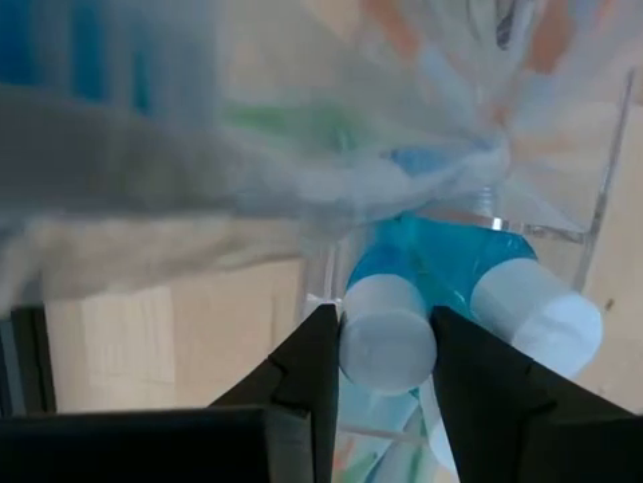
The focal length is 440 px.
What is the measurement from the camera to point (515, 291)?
0.304 feet

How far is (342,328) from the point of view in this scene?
9.2 cm

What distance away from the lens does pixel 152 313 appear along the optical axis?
21.2cm

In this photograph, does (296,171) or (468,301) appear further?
(296,171)

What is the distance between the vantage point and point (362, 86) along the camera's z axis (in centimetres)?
16.2

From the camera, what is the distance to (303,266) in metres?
0.189

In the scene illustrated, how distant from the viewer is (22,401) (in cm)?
22.7

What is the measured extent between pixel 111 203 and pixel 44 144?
0.034m

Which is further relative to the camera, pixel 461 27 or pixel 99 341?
pixel 99 341

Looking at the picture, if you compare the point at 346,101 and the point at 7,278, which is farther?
the point at 7,278

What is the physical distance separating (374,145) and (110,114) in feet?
0.348

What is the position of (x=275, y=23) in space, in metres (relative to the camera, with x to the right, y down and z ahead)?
(-0.017, -0.080, 0.160)

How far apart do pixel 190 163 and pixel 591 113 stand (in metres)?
0.159

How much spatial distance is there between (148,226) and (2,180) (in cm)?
6.1

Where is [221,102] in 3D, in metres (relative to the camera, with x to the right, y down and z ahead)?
(-0.039, -0.054, 0.172)

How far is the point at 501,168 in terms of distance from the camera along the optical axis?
6.45 inches

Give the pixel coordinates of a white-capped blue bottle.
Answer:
(386, 345)

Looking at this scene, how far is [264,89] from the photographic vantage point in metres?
0.167
